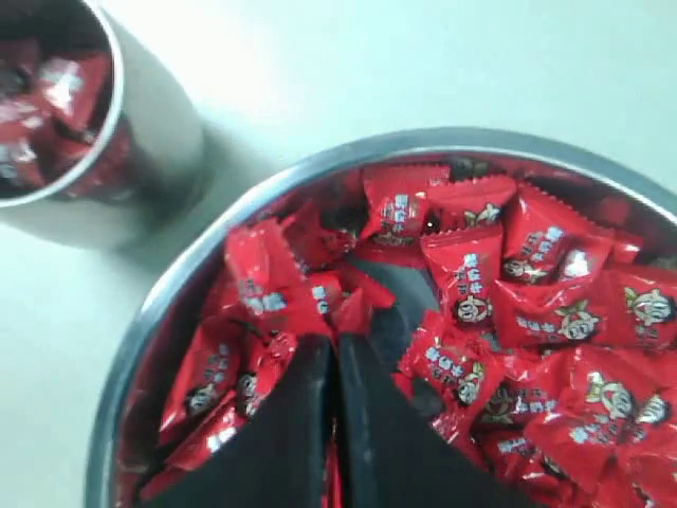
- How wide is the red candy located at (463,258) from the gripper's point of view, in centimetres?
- ~2.2 cm
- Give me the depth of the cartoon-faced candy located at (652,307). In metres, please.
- ~0.172 m
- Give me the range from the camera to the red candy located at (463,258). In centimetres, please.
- ~18.1 cm
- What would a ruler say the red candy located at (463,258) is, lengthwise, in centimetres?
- ~3.5 cm
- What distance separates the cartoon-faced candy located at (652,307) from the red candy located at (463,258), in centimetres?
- ~6.2 cm
